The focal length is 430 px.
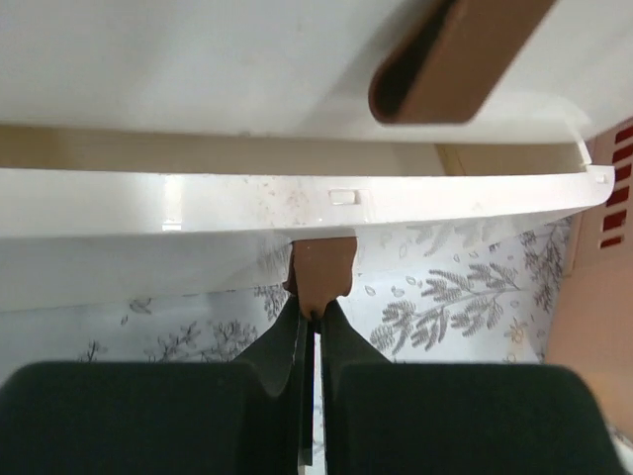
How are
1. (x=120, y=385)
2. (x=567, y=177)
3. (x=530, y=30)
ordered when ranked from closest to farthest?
(x=120, y=385)
(x=530, y=30)
(x=567, y=177)

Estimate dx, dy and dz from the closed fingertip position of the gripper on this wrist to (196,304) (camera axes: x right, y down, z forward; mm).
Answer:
(-45, 5, 11)

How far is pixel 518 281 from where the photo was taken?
0.240 meters

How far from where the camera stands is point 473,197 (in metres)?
0.126

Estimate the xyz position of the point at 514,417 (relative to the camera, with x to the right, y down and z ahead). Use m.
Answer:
(0.015, 0.013, 0.031)

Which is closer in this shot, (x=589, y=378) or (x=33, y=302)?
(x=33, y=302)

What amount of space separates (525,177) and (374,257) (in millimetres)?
61

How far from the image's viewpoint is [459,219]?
12.3cm

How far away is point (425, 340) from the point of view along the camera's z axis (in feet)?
0.656

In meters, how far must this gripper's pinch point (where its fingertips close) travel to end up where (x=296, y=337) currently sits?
0.052

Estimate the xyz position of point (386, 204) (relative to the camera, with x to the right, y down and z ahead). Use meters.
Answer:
(0.018, -0.009, 0.111)

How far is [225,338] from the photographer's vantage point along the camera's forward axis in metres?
0.161

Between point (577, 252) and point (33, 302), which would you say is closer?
point (33, 302)

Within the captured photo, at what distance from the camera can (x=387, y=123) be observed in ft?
0.273

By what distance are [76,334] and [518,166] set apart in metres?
0.171

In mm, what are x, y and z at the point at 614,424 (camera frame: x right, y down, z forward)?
(168, 105, 234)

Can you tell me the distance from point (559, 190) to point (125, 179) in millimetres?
138

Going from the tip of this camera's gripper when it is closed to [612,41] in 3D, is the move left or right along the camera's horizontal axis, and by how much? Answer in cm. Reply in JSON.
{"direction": "right", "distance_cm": 7.2}

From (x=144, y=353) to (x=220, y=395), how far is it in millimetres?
129

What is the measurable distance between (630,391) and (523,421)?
229mm

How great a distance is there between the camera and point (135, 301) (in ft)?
0.496

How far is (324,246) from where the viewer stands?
0.117m

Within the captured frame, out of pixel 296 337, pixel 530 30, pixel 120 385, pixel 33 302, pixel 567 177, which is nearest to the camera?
pixel 120 385

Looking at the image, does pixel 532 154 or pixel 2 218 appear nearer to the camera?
pixel 2 218

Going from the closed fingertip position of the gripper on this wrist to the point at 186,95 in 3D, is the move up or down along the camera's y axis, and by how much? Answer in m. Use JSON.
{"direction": "up", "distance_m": 0.048}

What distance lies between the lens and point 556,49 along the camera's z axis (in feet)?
0.328

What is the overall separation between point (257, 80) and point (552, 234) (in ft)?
0.806
